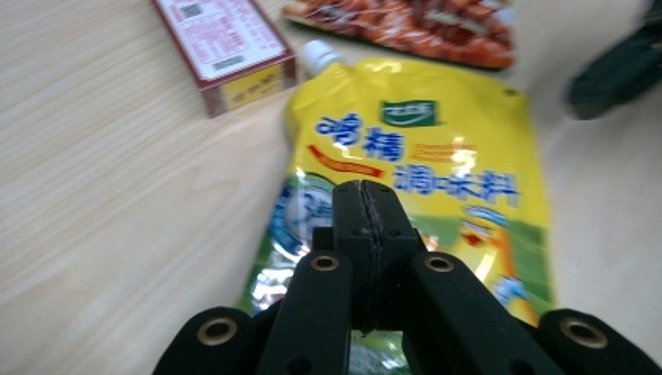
hey which is further back, the point at [188, 233] or the point at [572, 35]
Answer:
The point at [572, 35]
Estimate the camera's range to the point at [77, 91]. I need it in m.
Answer:
0.206 metres
Distance of the point at [394, 360] from the lens in m?
Answer:
0.115 metres
